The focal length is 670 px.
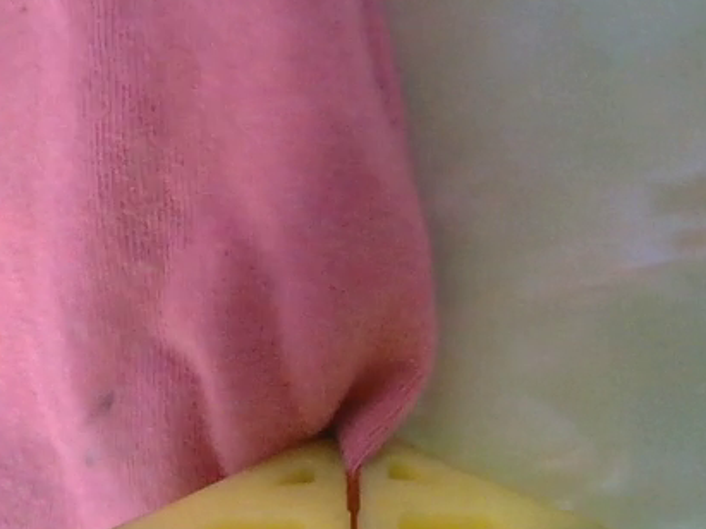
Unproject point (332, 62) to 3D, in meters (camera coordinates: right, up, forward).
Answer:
(-0.002, 0.022, 0.072)

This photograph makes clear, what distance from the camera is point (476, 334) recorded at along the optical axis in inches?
3.23

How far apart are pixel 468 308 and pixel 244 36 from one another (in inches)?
1.62

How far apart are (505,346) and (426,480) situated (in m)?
0.018

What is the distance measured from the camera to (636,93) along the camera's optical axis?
64mm

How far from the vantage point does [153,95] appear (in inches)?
3.12

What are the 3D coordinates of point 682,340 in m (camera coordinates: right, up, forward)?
(0.035, -0.008, 0.072)

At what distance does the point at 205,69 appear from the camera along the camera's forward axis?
77 mm

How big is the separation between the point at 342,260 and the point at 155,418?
3.7cm

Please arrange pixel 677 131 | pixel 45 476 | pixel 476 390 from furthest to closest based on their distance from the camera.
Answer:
pixel 45 476 → pixel 476 390 → pixel 677 131

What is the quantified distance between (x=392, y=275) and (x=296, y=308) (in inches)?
0.50

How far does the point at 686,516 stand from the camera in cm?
8.0

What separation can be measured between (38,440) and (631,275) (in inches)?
3.72

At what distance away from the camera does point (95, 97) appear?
80 millimetres

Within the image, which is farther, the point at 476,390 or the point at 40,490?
the point at 40,490

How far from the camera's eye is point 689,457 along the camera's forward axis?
0.077 metres

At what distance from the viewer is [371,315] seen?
0.266 ft

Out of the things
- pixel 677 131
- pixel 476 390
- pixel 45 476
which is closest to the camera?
pixel 677 131

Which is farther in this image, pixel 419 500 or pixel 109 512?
pixel 109 512

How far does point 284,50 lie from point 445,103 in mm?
19

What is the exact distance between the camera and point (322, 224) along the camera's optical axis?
7.8 centimetres

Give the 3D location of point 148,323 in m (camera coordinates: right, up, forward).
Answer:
(-0.027, -0.008, 0.090)

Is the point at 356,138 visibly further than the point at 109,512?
No
